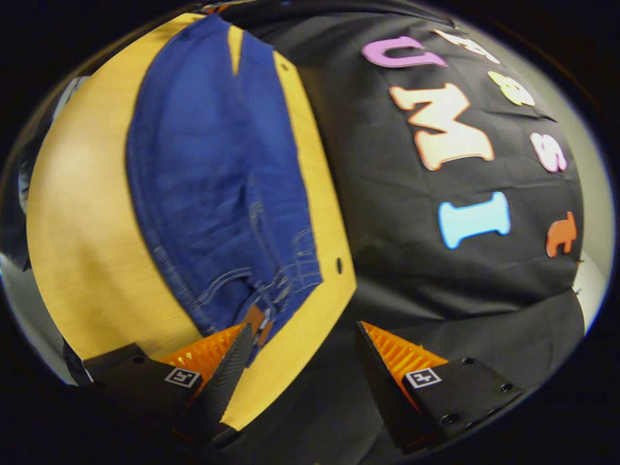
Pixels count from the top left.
[request] Can you see whether the waist seen at x=264, y=303 or the surface at x=478, y=265 is farther from the camera?
[reply] the surface at x=478, y=265
[request] Which one is more distant from the lens: the surface at x=385, y=126 or the surface at x=141, y=208?
[reply] the surface at x=385, y=126
[request] Which of the surface at x=416, y=283 or the surface at x=196, y=236 is the shorter distance from the camera?
[reply] the surface at x=196, y=236
